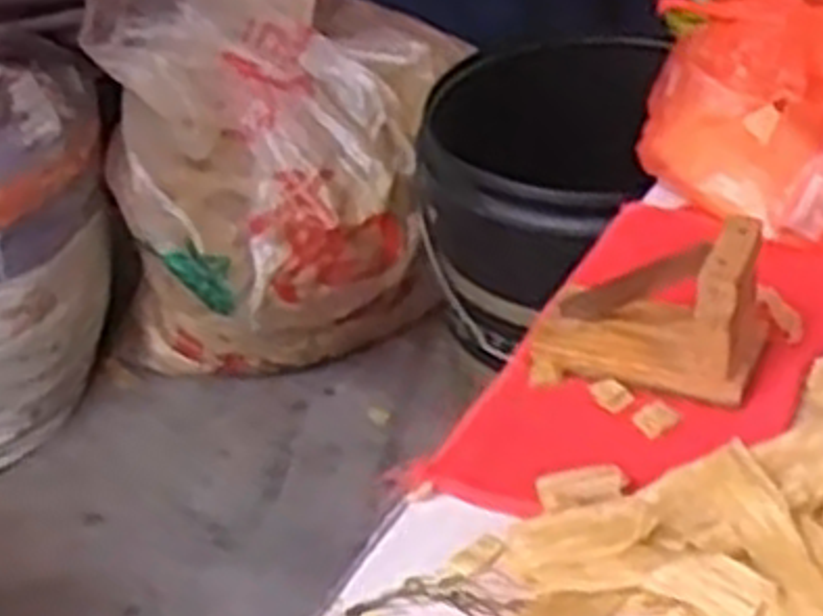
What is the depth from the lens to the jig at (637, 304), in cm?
74.5
